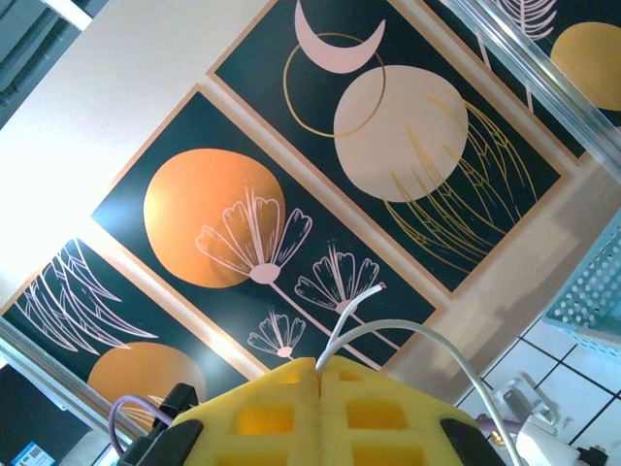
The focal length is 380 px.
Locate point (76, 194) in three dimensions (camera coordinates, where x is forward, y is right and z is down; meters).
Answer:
(0.684, -0.421, -0.076)

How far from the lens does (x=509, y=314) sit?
0.752 metres

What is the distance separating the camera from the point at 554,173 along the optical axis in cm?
72.9

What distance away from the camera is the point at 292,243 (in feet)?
2.375

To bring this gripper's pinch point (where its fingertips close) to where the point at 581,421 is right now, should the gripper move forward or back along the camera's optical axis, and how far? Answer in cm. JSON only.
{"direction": "forward", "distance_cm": 39.0}

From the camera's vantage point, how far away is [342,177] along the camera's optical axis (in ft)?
2.352

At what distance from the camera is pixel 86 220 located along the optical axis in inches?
27.25

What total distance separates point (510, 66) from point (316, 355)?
65.4cm

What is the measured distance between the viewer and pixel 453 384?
0.760 meters

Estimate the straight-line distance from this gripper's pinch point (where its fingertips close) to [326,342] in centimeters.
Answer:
67.5

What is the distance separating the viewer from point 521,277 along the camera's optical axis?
746 mm

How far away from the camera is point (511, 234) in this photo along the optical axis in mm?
738

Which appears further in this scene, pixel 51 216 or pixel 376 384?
pixel 51 216

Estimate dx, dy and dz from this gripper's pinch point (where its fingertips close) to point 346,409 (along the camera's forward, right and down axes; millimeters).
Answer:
(-25, 4, -4)

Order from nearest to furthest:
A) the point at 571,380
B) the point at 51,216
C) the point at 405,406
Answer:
the point at 405,406, the point at 571,380, the point at 51,216

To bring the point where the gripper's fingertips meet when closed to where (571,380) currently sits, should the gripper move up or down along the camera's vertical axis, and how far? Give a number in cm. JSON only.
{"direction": "down", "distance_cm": 16.7}

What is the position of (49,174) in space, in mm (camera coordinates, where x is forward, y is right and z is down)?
(675, -464, -112)

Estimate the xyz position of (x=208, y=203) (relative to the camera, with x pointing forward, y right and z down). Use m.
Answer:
(0.705, -0.188, -0.062)

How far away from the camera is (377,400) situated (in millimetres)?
70

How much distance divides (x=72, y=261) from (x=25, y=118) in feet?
0.851

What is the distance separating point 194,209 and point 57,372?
0.402 meters

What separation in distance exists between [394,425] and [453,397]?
2.621ft

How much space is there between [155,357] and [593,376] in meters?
0.716

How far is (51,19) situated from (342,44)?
2.356 m

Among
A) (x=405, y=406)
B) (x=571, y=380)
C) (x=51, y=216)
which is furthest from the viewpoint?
(x=51, y=216)

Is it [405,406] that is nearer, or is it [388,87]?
[405,406]

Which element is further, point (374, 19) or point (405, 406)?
point (374, 19)
